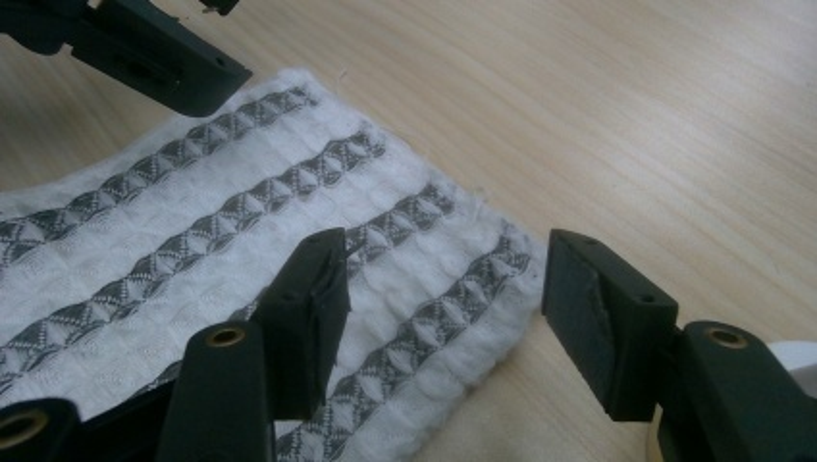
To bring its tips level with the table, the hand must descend 0.024 m.
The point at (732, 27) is 0.000 m above the table.
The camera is 0.123 m above the table.
